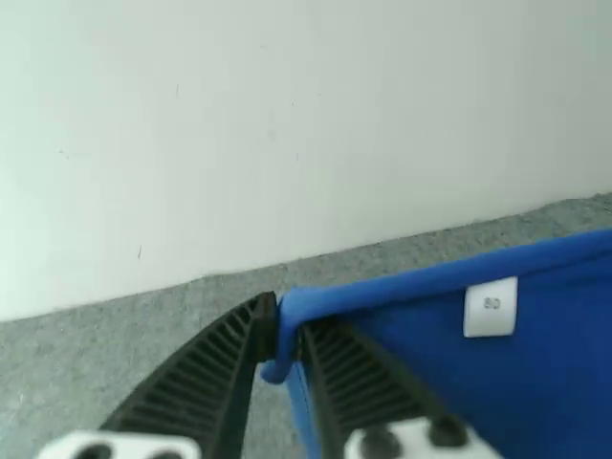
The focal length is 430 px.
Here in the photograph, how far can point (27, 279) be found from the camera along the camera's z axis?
503mm

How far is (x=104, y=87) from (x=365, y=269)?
315mm

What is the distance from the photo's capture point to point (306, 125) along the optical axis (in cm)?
43.9

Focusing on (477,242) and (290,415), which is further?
(477,242)

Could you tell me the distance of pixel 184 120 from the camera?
42.4 cm

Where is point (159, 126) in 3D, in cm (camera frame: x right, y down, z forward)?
(-14.3, -10.2, 42.4)

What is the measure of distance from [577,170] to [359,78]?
11.19 inches

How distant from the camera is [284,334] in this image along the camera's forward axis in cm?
11.6

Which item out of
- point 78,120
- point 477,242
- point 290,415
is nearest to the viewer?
point 290,415

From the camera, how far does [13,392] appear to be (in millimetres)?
421

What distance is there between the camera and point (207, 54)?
395mm

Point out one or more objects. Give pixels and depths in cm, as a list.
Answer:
- blue shirt (449, 363): 12.7 cm

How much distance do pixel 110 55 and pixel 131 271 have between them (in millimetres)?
241

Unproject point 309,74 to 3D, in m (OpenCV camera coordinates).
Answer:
(0.004, -0.149, 0.412)

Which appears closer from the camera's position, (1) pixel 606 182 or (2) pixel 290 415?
(2) pixel 290 415

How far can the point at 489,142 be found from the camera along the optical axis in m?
0.47

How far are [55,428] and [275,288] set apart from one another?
23.7 centimetres

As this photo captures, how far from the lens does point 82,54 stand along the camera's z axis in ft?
1.26
